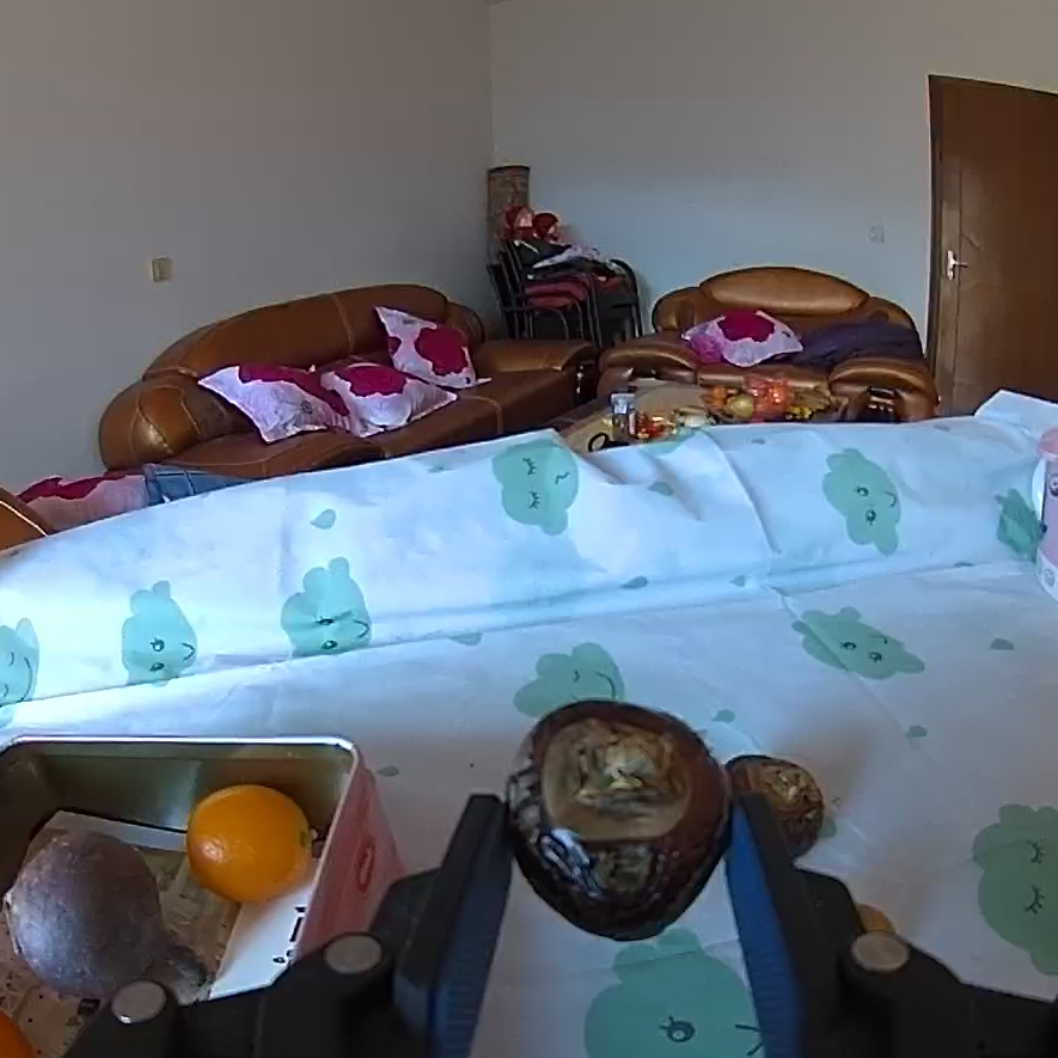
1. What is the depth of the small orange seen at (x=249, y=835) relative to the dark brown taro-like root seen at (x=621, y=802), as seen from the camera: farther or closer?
farther
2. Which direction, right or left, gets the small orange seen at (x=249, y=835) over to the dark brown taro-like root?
right
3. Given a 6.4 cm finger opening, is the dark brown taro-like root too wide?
no
